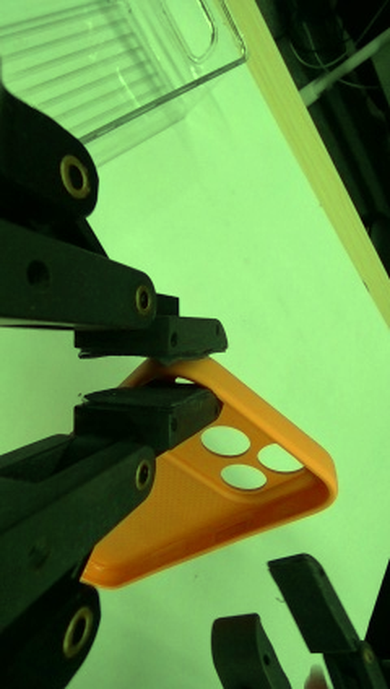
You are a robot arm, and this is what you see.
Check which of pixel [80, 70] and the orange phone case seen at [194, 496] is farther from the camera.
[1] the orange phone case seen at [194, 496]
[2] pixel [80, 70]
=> [2] pixel [80, 70]
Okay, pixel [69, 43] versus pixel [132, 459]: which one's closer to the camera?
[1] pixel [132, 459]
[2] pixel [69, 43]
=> [1] pixel [132, 459]
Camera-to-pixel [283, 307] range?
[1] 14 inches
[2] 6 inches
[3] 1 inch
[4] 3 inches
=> [1] 14 inches
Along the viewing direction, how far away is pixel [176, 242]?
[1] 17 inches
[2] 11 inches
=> [2] 11 inches
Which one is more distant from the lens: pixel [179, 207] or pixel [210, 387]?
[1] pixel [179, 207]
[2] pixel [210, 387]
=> [1] pixel [179, 207]
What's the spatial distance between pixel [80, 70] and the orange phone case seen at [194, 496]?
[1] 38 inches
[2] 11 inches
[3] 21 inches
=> [2] 11 inches
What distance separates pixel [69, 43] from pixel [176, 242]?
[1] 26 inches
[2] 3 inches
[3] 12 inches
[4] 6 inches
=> [4] 6 inches
